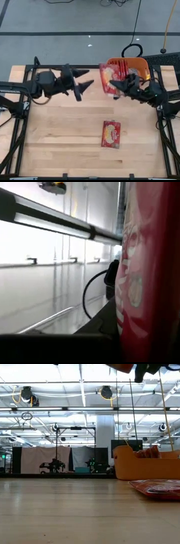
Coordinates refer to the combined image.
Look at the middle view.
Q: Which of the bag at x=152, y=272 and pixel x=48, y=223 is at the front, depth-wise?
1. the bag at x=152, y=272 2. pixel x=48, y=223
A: 1.
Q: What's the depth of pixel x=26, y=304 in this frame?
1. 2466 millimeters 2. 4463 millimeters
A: 1.
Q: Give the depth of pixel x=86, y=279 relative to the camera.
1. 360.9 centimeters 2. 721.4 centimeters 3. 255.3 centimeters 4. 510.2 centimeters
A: 1.
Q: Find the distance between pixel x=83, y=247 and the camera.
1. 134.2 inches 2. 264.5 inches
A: 1.
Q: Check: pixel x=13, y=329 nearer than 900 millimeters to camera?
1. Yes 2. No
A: 2.
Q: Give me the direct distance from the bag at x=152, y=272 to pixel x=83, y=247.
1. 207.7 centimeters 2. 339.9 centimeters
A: 2.
